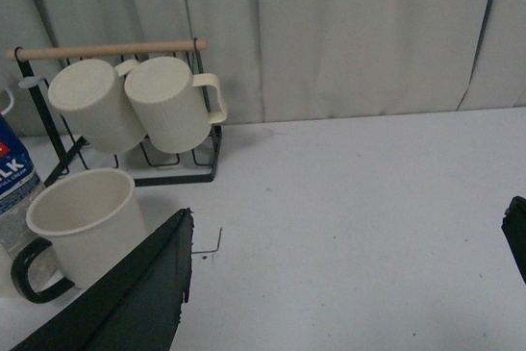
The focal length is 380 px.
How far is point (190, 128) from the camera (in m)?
0.469
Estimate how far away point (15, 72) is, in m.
0.542
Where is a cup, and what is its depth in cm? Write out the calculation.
Pixel: (162, 88)
Edge pixels: (157, 58), (201, 142)
Size in pixels = sqrt((201 - 157)^2 + (142 - 58)^2) = 95 px
Actual size ≈ 11.6 cm
Distance = focal length * actual size / size in pixels = 380 * 11.6 / 95 = 46.4 cm
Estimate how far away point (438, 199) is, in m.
0.494
